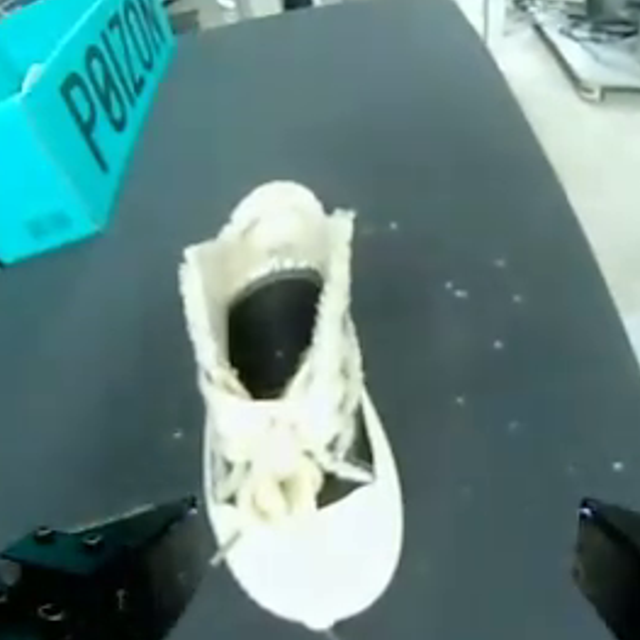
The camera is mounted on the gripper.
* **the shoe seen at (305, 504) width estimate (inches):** 3
